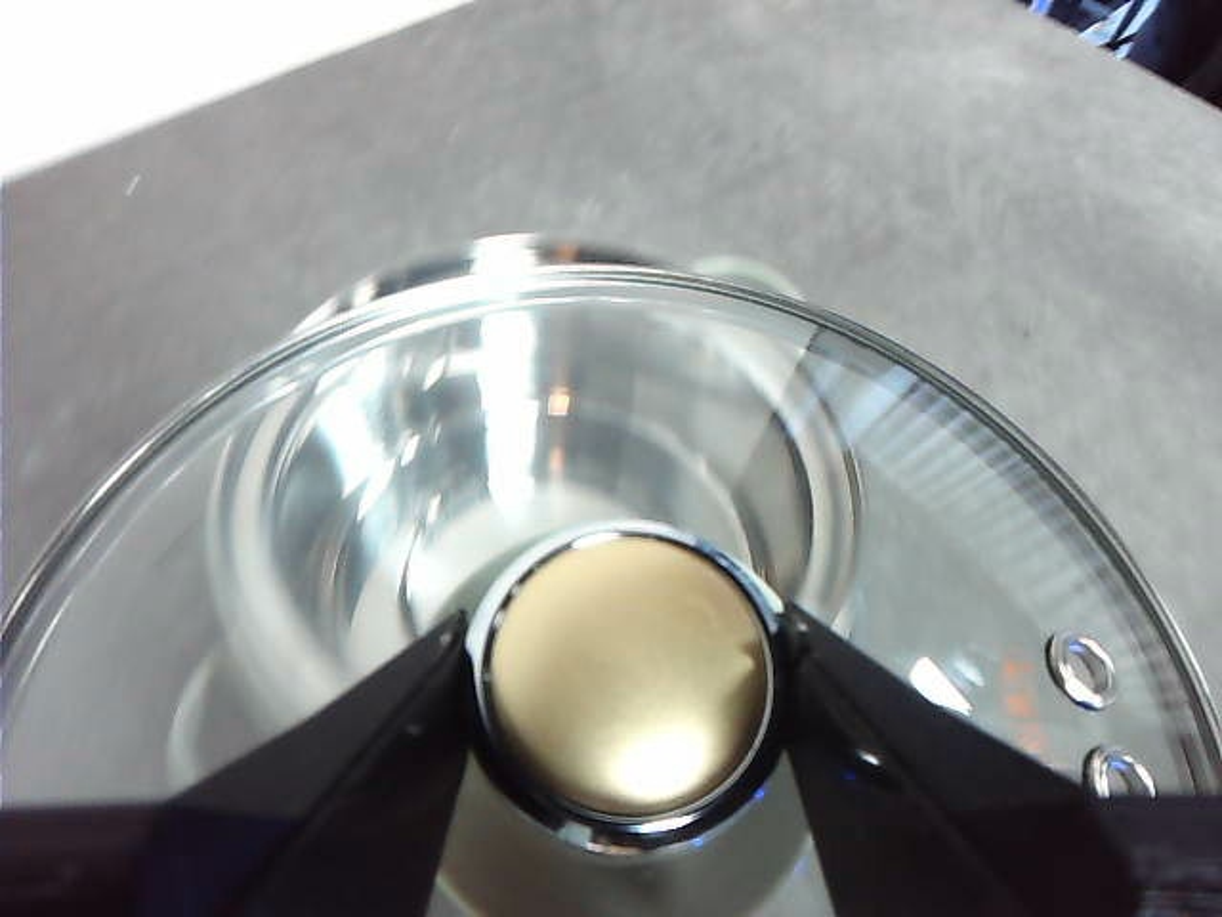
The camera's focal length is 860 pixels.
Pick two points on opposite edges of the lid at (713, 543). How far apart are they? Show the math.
Actual size ≈ 21.0 cm
Opposite edges: (66, 529), (1123, 552)
Apparent size = √((1123 − 66)² + (552 − 529)²) = 1057 px
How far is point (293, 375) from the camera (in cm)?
18.3
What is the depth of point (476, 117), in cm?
66.6
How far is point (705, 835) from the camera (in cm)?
10.3
